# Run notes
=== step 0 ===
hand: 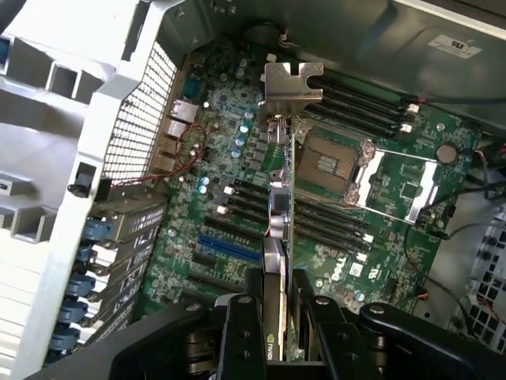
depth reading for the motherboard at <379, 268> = 12.8 inches.
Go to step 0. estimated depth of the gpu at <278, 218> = 6.1 inches.
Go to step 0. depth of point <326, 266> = 12.9 inches.
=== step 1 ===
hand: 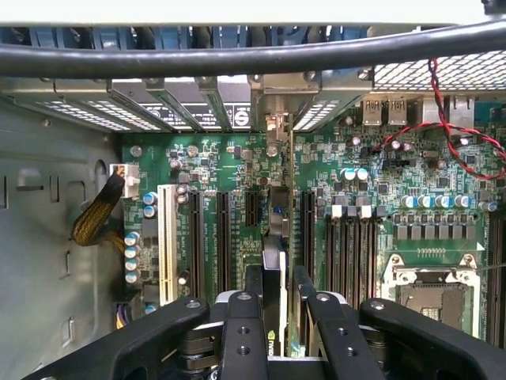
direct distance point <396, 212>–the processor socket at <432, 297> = 2.8 inches.
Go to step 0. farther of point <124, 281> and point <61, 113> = Point <61, 113>.
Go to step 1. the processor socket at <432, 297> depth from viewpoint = 9.2 inches.
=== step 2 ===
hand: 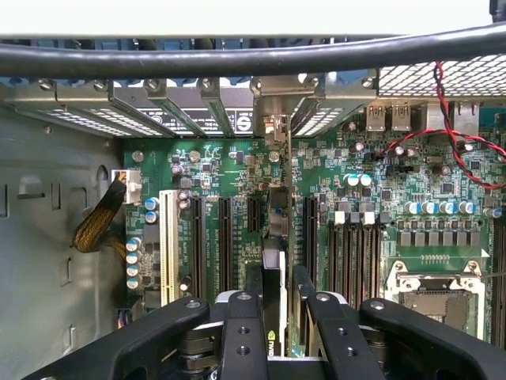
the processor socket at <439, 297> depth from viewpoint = 9.1 inches.
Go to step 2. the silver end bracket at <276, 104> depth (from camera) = 5.1 inches.
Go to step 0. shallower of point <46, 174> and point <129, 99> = Point <129, 99>.
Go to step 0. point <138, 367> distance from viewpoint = 3.2 inches.
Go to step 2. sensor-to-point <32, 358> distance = 5.7 inches.
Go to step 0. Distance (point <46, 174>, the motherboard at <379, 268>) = 14.7 inches.
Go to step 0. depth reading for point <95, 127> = 6.8 inches.
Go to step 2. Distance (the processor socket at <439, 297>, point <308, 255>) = 4.1 inches.
